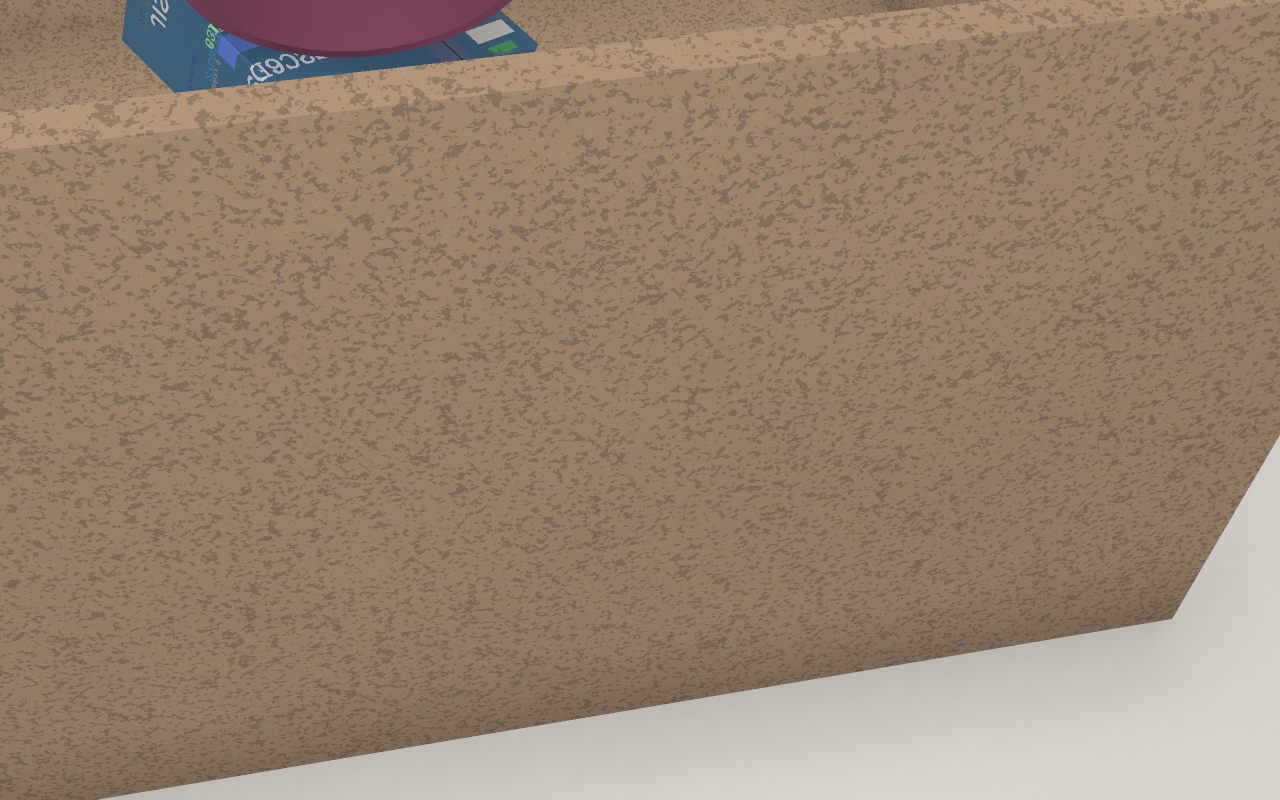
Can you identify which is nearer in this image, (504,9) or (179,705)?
(179,705)

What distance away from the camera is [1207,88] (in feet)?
0.902

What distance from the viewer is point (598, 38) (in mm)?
576

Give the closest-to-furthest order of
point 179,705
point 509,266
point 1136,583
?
point 509,266 → point 179,705 → point 1136,583

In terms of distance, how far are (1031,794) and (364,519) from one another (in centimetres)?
19.2

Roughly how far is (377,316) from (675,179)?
0.057 meters

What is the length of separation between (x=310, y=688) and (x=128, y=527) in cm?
8.2

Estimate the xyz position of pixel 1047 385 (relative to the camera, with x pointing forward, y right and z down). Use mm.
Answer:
(339, 85, -3)

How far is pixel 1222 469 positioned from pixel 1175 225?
10.0 centimetres

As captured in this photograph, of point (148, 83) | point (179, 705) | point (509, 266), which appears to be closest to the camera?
point (509, 266)

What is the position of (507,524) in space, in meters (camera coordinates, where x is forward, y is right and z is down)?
(0.342, -0.028, 0.026)

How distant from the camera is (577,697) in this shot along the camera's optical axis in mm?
413

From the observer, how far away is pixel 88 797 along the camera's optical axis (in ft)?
1.330

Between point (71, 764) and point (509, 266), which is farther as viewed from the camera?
point (71, 764)

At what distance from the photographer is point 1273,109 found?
0.283m

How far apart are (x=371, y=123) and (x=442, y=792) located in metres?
0.217

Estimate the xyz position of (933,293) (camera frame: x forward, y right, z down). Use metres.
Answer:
(0.306, 0.055, -0.020)

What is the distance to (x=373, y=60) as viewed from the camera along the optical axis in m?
0.431

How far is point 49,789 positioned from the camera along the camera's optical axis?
39.8cm

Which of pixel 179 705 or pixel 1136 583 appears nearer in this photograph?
pixel 179 705

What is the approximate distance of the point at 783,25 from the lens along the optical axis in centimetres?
25.6

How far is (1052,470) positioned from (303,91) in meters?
0.200

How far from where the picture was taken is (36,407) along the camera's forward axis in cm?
28.3
